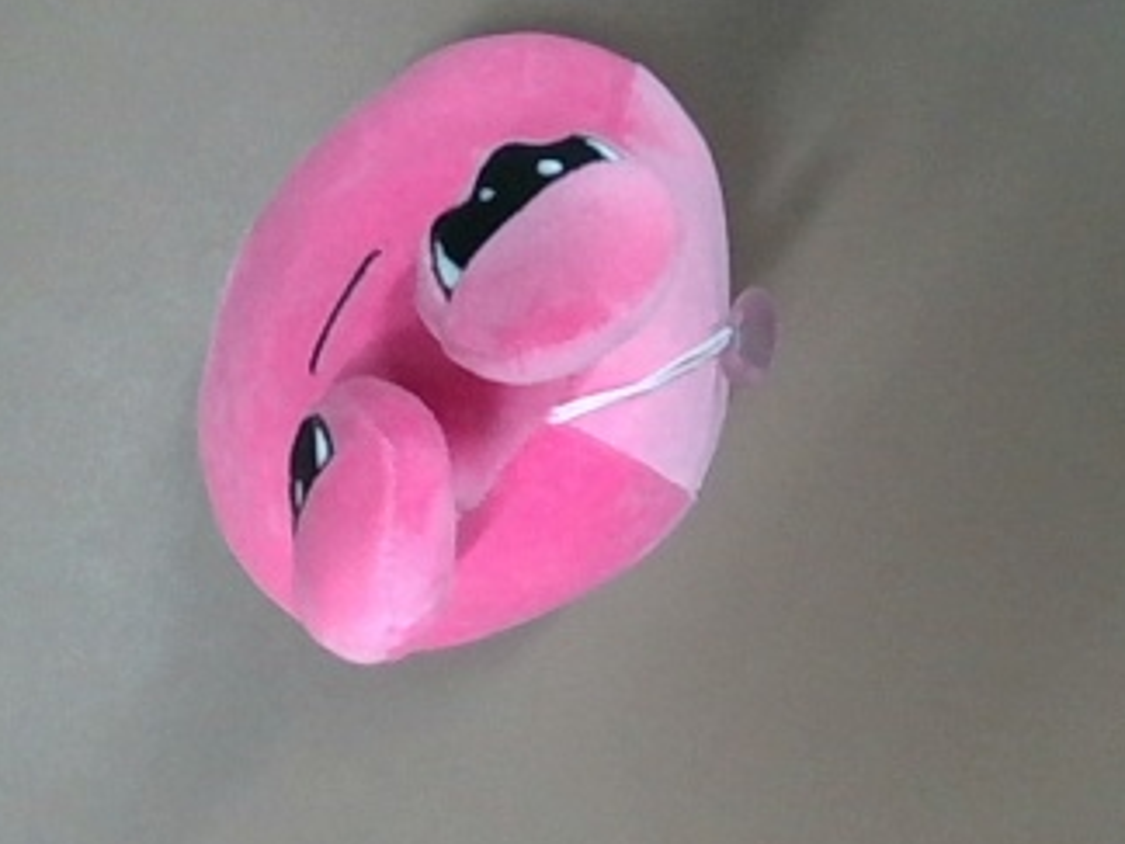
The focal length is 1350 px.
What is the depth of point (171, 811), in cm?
50.9
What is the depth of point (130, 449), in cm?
47.6
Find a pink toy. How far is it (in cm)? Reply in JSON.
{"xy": [456, 401], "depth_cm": 30.8}
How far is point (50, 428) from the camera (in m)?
0.473
